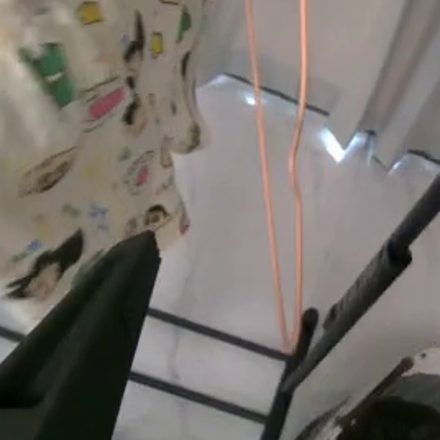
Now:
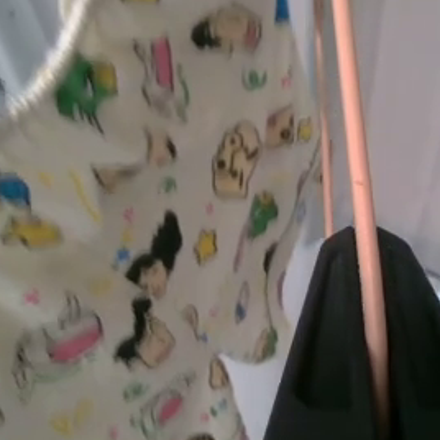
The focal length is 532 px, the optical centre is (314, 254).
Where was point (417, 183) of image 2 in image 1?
[303, 23]
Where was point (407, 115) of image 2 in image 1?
out of view
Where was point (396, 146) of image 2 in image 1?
out of view
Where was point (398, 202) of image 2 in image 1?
[285, 44]
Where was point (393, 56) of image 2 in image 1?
out of view
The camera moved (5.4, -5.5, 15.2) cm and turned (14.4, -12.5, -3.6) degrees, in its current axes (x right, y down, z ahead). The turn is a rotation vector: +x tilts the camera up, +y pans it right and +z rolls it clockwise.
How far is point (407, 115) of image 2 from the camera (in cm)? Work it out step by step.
Match in image 1: out of view, so can't triangulate
Depth ≈ 106.4 cm
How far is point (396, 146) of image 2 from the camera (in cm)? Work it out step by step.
Match in image 1: out of view, so can't triangulate
Depth ≈ 114.1 cm
